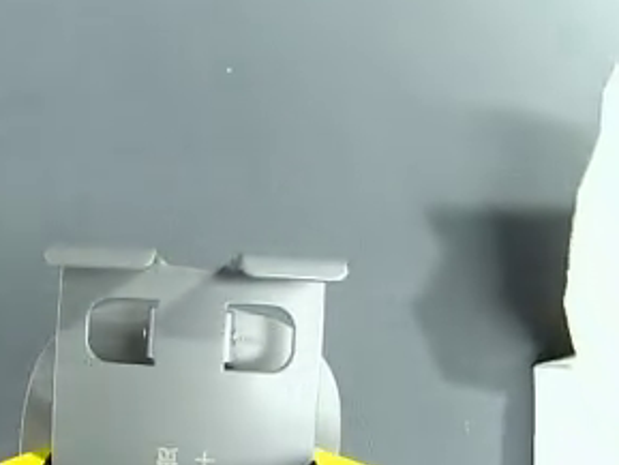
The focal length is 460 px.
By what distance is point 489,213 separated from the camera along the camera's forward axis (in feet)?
0.964

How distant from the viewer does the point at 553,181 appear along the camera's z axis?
1.065 ft

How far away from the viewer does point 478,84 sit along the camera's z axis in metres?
0.321

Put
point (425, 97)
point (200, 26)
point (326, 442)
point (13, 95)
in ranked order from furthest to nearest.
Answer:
point (425, 97) > point (200, 26) > point (13, 95) > point (326, 442)

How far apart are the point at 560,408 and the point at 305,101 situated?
0.835 ft

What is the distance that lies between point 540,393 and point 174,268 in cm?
28.3

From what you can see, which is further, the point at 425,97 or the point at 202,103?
the point at 425,97

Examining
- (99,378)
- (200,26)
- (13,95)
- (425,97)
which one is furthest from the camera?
(425,97)

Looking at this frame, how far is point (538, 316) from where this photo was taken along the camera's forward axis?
29.1 centimetres

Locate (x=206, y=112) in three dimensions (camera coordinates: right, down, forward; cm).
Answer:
(-5.6, -7.0, 24.9)

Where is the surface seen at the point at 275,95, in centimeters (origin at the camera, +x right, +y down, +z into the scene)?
(-1.7, -8.2, 26.5)

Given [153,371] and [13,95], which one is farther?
[13,95]

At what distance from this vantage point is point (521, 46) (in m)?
0.356

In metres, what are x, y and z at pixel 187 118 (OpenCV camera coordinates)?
(-0.066, -0.066, 0.245)

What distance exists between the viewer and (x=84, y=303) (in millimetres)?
84

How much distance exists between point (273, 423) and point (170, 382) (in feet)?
0.078

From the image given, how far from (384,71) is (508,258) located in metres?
0.148

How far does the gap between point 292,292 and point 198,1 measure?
24.7 centimetres

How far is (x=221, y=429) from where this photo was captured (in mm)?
86

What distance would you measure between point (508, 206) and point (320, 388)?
24.9 centimetres

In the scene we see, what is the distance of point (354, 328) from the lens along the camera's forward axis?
0.807 feet

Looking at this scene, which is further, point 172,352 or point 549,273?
point 549,273

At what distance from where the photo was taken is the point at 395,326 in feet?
0.832
